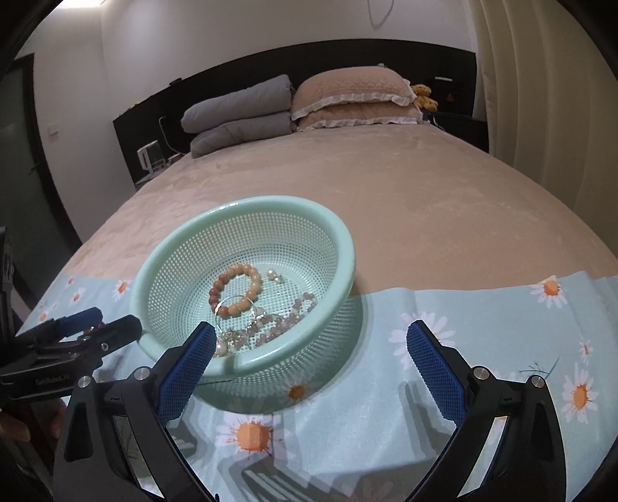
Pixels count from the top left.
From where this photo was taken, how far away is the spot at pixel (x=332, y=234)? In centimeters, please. approx. 20.3 cm
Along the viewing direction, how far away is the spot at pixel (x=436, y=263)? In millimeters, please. approx. 242 mm
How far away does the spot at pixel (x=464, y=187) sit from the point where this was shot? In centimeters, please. approx. 38.1 cm
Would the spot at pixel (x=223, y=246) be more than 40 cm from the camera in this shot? no
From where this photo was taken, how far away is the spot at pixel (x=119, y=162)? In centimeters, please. approx. 156.6 cm
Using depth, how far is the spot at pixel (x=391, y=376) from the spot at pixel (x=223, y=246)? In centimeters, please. approx. 23.4 cm
